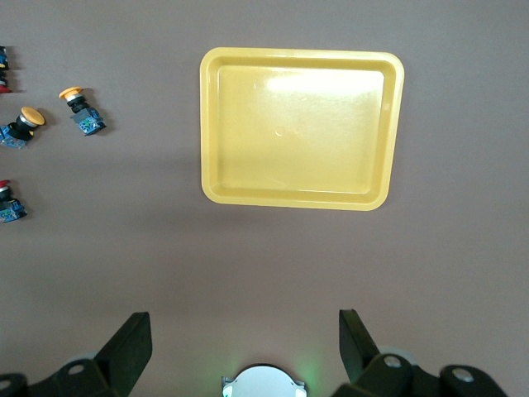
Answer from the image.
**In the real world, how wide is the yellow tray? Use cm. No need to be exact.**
33

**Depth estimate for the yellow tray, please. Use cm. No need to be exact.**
59

